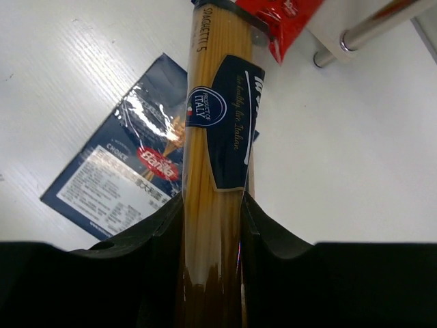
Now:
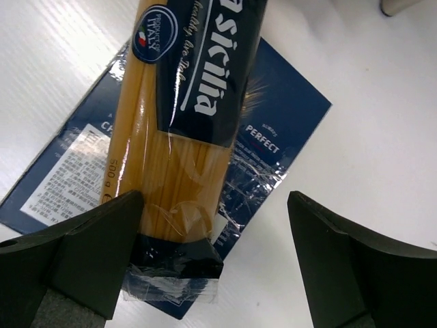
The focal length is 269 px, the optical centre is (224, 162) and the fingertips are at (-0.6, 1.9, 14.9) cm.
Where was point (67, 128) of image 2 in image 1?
[86, 147]
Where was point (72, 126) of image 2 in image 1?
[89, 146]
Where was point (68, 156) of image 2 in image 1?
[86, 164]
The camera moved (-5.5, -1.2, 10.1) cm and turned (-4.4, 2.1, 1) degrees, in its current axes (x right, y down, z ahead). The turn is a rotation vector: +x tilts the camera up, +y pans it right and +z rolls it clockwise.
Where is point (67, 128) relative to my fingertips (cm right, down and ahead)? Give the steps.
Match in image 1: (86, 147)
Lens distortion: small
Without the rotation = (86, 147) rotated by (4.4, -2.1, -1) degrees = (72, 128)
Disparity in x = 72 − 67 = 5 px, too small to triangulate
Depth by eye ≈ 15.9 cm
Right of the camera = (x − centre x) × depth ÷ focal length = (67 − 224) × 15.9 ÷ 269 = -9.3 cm
Down from the camera = (y − centre y) × depth ÷ focal length = (128 − 162) × 15.9 ÷ 269 = -2.0 cm
From the fingertips = (right, down, depth) − fingertips = (-9.3, -2.0, 15.9) − (-0.6, 1.9, 14.9) = (-8.7, -3.9, 1.0) cm
If I closed now, would that point be between the fingertips? no
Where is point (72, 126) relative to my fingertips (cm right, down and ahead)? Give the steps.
Match in image 1: (89, 146)
Lens distortion: small
Without the rotation = (89, 146) rotated by (4.4, -2.1, -1) degrees = (75, 127)
Disparity in x = 75 − 72 = 3 px, too small to triangulate
Depth by eye ≈ 16.0 cm
Right of the camera ≈ -9.2 cm
Down from the camera ≈ -2.1 cm
From the fingertips = (right, down, depth) − fingertips = (-9.2, -2.1, 16.0) − (-0.6, 1.9, 14.9) = (-8.6, -4.0, 1.1) cm
If I closed now, would that point be between the fingertips? no
